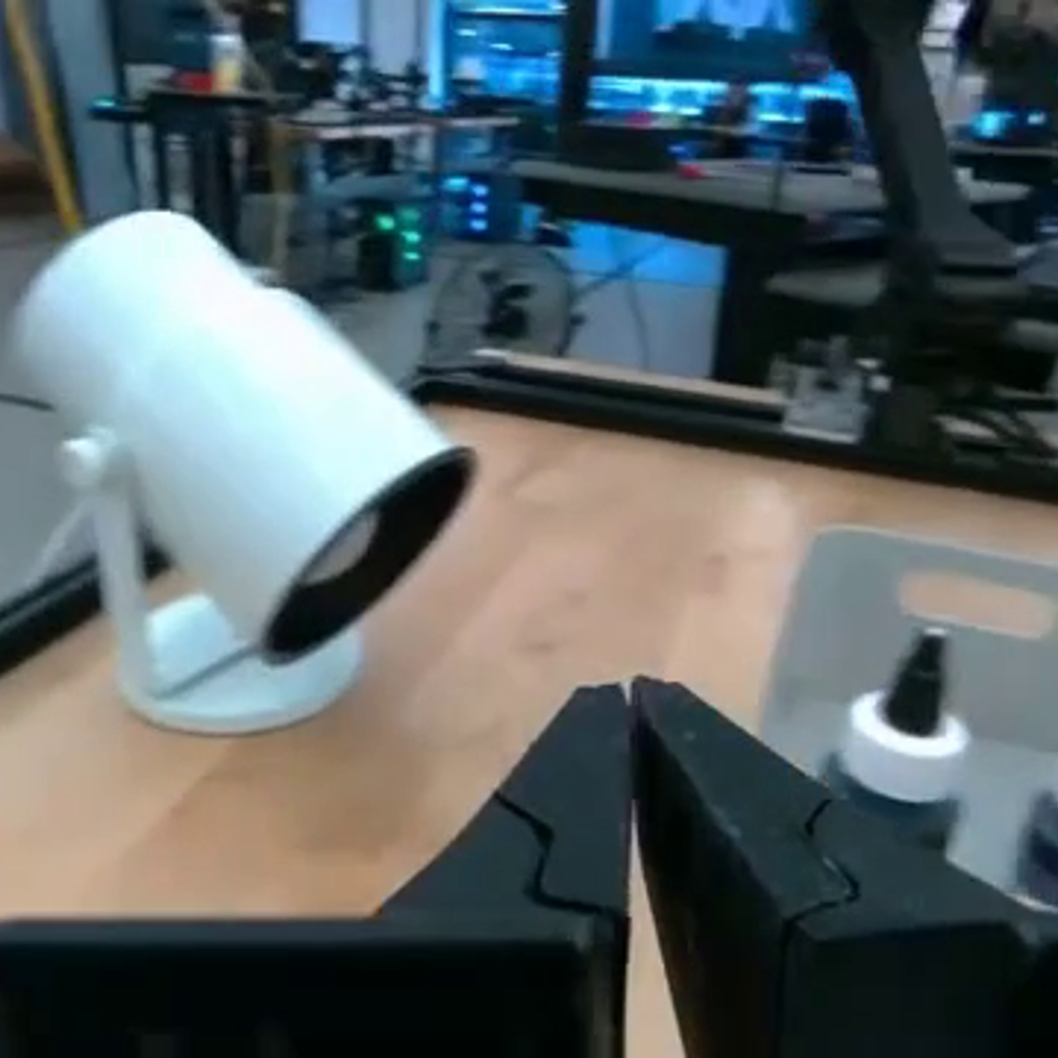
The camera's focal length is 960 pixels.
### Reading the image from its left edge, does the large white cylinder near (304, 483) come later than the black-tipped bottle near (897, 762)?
No.

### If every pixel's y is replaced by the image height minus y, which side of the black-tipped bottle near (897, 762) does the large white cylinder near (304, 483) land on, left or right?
Left.

